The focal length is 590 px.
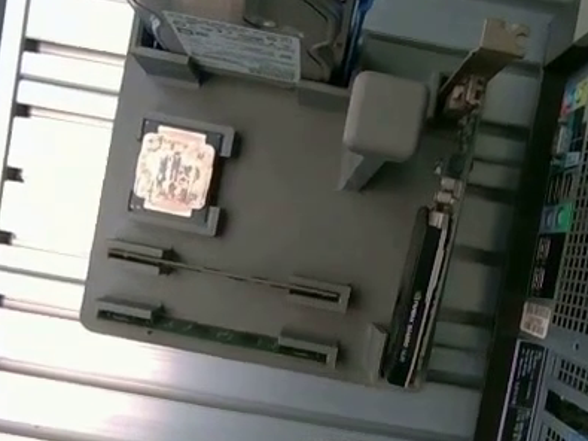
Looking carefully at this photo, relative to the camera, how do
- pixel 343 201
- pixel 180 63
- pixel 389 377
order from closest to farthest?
1. pixel 389 377
2. pixel 180 63
3. pixel 343 201

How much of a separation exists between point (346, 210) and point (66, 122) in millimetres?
182

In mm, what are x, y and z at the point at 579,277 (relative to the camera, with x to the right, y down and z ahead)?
(143, 29, 286)

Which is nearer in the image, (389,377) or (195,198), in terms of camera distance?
(389,377)

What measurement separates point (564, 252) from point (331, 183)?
13.8cm

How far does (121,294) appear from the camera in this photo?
0.361 meters

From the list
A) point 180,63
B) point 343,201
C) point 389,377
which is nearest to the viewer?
point 389,377

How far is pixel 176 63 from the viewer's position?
33.2 cm

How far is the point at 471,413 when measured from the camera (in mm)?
361

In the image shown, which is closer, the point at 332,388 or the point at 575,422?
the point at 575,422

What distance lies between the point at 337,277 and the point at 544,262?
12.1 cm

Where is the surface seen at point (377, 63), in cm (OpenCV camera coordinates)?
(5.1, -9.5, 36.6)

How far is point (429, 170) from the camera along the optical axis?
35.8cm

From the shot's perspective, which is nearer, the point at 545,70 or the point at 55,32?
the point at 545,70

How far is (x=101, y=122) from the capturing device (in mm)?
375

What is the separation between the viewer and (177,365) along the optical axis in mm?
368

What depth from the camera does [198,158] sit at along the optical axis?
349 mm

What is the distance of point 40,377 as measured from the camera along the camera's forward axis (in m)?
0.371

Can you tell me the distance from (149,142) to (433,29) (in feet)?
0.615

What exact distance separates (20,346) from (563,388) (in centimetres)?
33.1

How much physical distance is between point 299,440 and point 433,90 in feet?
0.744

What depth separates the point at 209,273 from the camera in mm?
359

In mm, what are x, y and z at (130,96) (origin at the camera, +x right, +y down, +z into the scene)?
(-98, -74, 366)
